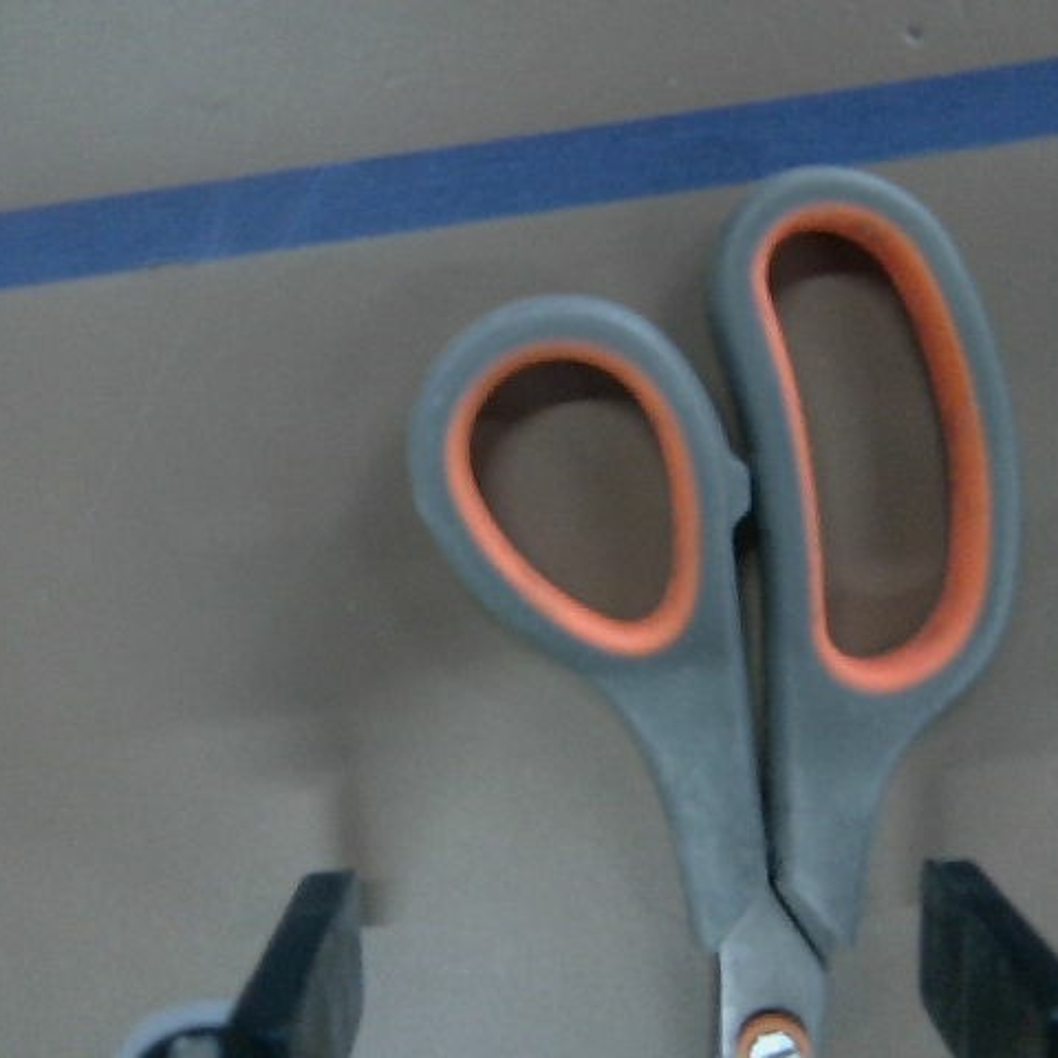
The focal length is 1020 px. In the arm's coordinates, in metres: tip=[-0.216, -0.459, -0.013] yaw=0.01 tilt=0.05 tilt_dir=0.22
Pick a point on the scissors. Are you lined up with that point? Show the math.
Scissors: pixel (770, 827)
Where the gripper would land: (634, 900)
Gap right in the picture ≈ 0.017 m
Gap up in the picture ≈ 0.018 m
Picture right, in the arm's axes = (cos(yaw), sin(yaw)) = (cos(0.01), sin(0.01)) = (1.000, 0.010)
Picture up, in the arm's axes = (-sin(yaw), cos(yaw)) = (-0.010, 1.000)
Move = gap right * picture right + gap up * picture up = 0.017 * (1.000, 0.010) + 0.018 * (-0.010, 1.000) = (0.017, 0.018) m
Goal = tip + move = (-0.216, -0.459) + (0.017, 0.018) = (-0.199, -0.441) m
Distance to move = sqrt(0.017^2 + 0.018^2) = 0.025 m
Lined up (within 0.02 m)? 0.025 >= 0.02, so no
